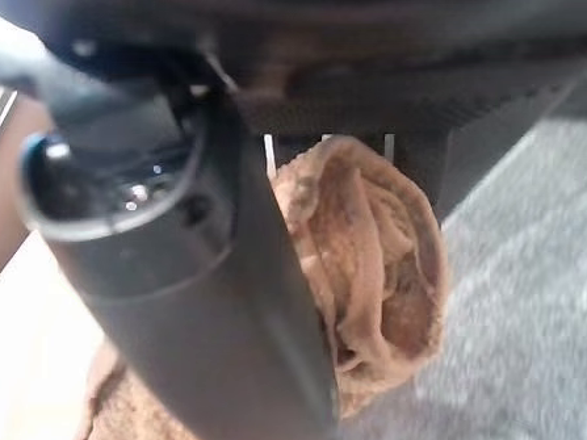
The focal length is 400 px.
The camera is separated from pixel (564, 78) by 6.0 centimetres.
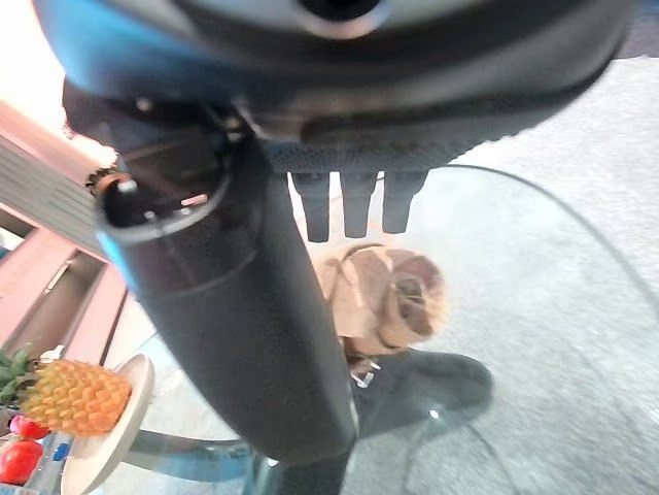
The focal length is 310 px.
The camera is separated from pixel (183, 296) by 6.6 centimetres.
